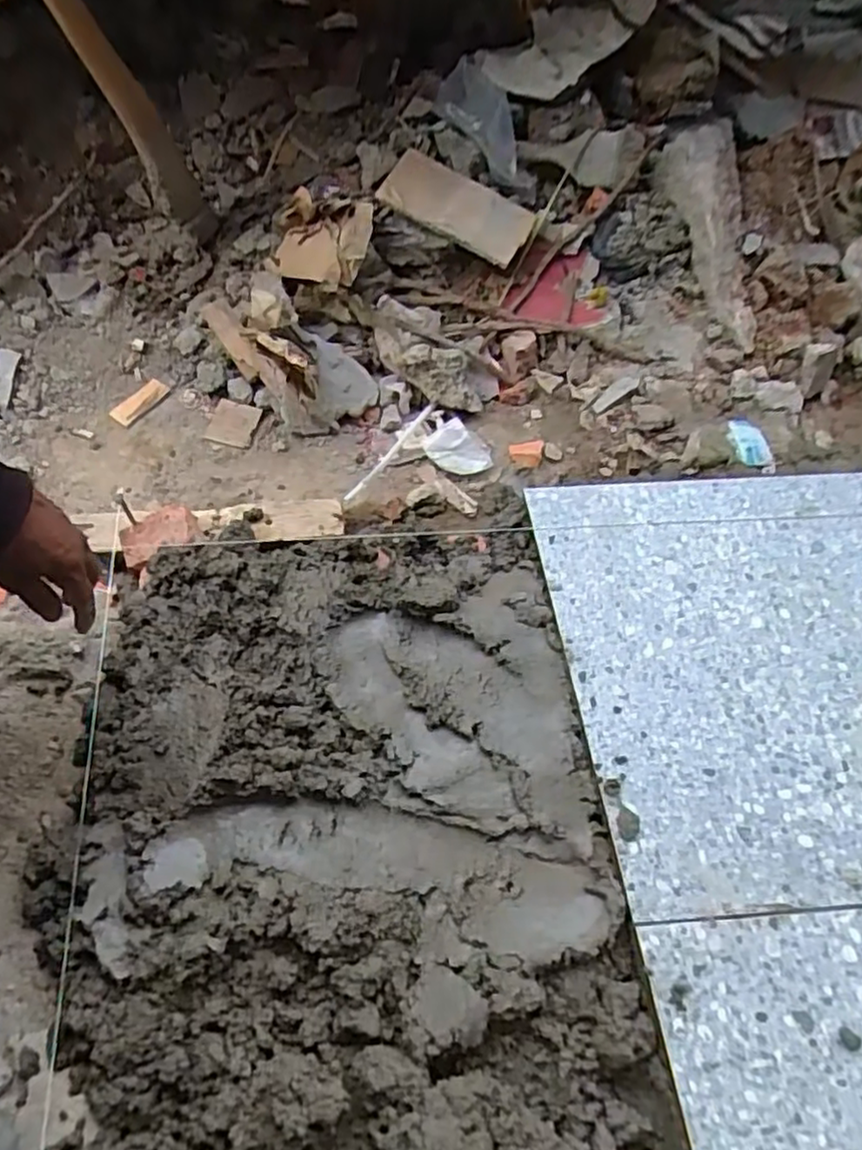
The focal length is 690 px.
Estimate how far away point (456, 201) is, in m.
0.918
